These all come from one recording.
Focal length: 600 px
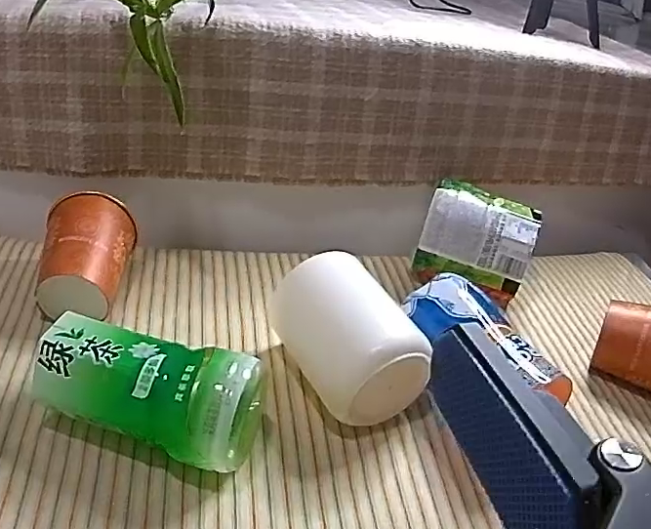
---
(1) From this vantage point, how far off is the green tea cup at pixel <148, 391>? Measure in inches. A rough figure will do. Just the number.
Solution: 11
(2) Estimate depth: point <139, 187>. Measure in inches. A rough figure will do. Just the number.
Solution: 19
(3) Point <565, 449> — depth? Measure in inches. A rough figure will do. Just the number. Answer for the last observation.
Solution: 3
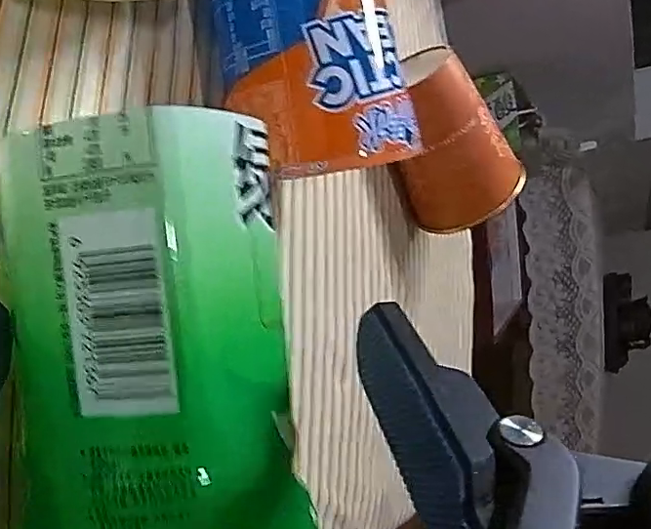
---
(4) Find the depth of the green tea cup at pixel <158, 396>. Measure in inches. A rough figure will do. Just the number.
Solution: 4
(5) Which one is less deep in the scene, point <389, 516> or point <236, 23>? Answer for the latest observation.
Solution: point <236, 23>
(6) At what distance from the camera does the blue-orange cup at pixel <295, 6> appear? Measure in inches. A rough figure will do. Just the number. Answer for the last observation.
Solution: 7
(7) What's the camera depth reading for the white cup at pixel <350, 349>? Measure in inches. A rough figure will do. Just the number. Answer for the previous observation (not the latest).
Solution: 13
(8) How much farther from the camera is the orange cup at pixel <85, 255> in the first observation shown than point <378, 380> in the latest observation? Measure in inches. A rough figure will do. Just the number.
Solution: 11
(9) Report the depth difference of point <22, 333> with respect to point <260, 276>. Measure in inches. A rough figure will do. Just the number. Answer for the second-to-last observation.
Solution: -5
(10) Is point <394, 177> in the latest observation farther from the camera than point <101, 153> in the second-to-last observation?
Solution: No.
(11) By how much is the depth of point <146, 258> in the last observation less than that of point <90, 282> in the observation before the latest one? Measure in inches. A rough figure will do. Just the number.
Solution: 11
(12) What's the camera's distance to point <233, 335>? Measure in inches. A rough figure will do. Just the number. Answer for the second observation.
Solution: 4
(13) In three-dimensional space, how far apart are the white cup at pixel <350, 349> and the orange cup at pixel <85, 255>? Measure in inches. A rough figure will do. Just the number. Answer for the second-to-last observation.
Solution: 7
